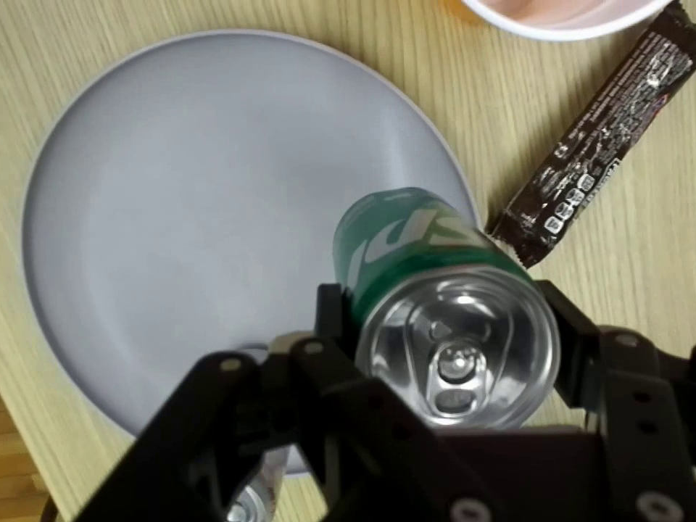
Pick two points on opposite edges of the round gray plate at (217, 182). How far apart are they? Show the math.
Physical size ≈ 24.4 cm
Edges: (36, 312), (390, 83)
Apparent size = sqrt((390 - 36)^2 + (312 - 83)^2) = 422 px
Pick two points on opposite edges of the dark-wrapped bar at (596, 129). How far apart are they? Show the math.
Physical size ≈ 3.0 cm
Edges: (580, 116), (626, 153)
Apparent size = sqrt((626 - 580)^2 + (153 - 116)^2) = 59 px
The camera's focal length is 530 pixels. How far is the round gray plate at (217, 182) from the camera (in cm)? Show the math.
Distance from the camera = focal length * physical size / apparent size = 530 * 24.4 / 422 = 30.6 cm
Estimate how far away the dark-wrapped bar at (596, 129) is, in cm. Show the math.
Distance from the camera = focal length * physical size / apparent size = 530 * 3.0 / 59 = 26.9 cm
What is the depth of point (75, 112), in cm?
28.2
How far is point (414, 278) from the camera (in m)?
0.14
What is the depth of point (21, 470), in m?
1.26
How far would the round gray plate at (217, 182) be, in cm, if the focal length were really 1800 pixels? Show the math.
Distance from the camera = focal length * physical size / apparent size = 1800 * 24.4 / 422 = 104.1 cm
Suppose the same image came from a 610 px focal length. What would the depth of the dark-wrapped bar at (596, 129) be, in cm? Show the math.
Distance from the camera = focal length * physical size / apparent size = 610 * 3.0 / 59 = 31.0 cm
